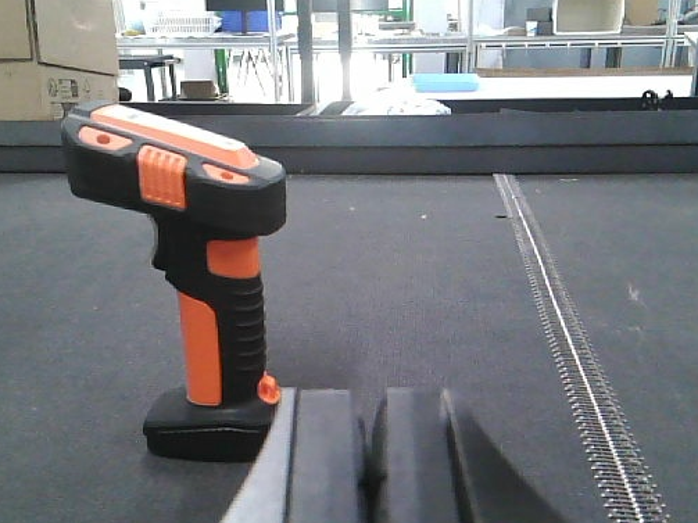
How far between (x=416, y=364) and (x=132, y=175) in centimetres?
23.8

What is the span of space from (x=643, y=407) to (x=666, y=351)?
7.9cm

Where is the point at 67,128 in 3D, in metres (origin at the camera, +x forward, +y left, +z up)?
(0.323, 0.129, 0.061)

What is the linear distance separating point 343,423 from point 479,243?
61.0cm

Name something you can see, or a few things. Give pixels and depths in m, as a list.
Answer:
- scanner gun (196, 278): 0.356 m

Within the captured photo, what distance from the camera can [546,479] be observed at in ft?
1.174

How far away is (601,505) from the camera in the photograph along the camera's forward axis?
338mm

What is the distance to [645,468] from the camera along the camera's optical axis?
0.362m

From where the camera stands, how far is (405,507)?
0.087m

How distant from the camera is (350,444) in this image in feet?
0.320

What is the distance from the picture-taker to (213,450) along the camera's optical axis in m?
0.377

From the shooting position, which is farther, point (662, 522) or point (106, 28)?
point (106, 28)

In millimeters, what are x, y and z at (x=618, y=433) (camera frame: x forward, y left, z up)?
(392, -153, -98)

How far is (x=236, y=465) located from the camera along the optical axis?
0.377 m

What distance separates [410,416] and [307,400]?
0.65 inches

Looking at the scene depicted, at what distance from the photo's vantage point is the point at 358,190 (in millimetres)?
902

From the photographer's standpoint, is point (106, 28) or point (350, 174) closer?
point (350, 174)

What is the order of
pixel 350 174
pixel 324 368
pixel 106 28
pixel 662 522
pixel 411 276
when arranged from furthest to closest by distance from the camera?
pixel 106 28 > pixel 350 174 > pixel 411 276 > pixel 324 368 > pixel 662 522
